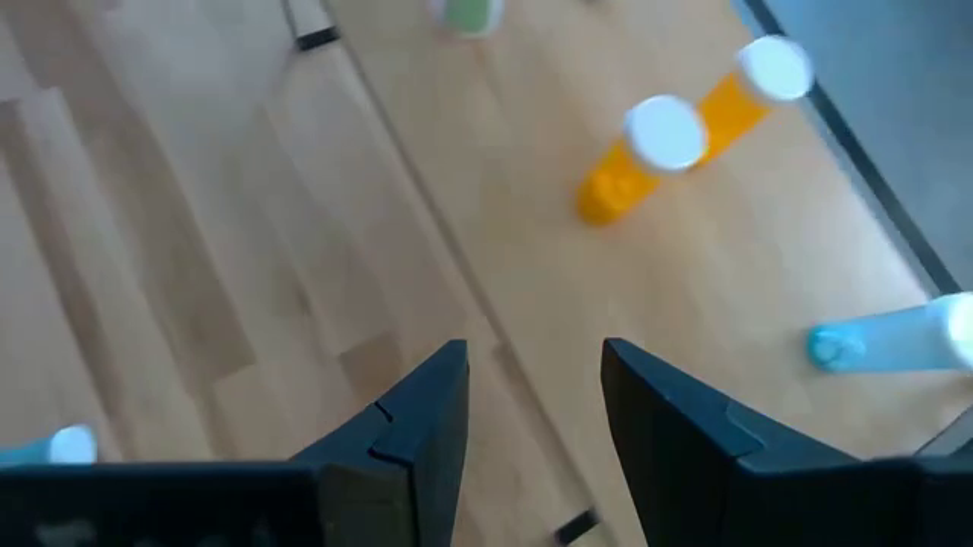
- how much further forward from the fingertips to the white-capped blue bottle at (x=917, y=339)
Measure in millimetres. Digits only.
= 57
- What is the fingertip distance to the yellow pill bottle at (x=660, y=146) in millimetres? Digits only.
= 87
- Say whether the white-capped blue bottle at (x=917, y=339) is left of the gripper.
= No.
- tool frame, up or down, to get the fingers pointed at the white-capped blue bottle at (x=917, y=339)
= down
